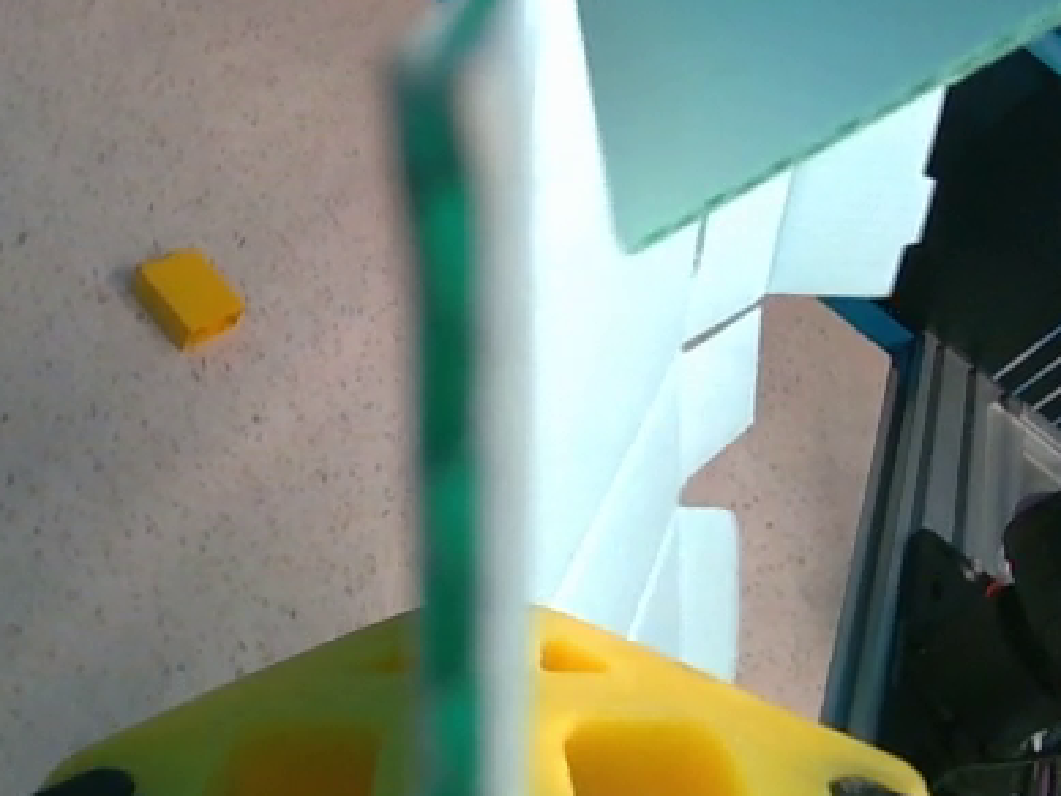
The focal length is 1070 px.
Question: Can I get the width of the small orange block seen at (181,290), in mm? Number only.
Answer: 34

